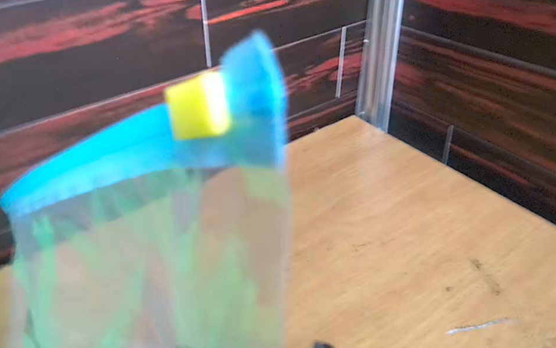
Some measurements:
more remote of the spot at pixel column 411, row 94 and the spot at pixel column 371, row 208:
the spot at pixel column 411, row 94
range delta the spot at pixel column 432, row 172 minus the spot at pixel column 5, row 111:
0.18 m
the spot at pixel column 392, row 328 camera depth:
0.37 m
